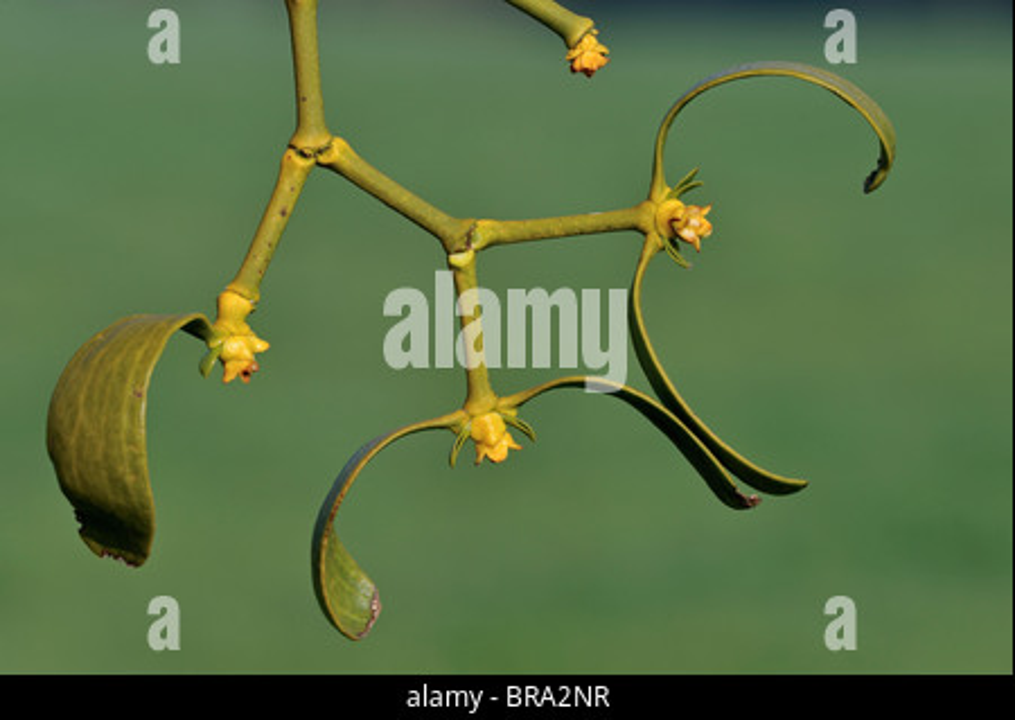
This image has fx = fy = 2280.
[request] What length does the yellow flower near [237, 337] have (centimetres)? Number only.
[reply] 1.4
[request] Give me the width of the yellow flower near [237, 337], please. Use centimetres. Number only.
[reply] 0.7
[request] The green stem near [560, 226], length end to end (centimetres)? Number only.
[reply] 2.9
